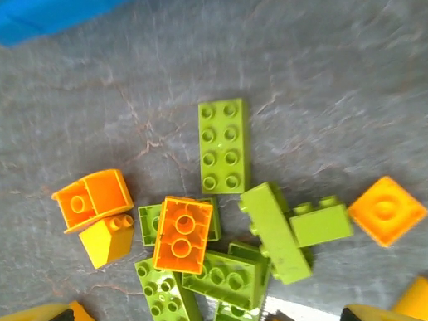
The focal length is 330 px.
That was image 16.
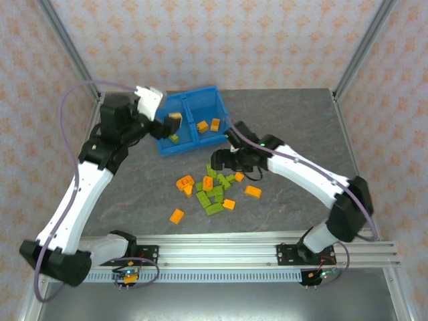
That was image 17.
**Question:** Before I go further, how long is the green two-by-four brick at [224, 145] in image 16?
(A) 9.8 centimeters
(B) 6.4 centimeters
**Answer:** (B) 6.4 centimeters

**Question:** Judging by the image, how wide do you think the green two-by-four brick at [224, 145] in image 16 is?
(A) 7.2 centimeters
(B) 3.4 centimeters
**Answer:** (B) 3.4 centimeters

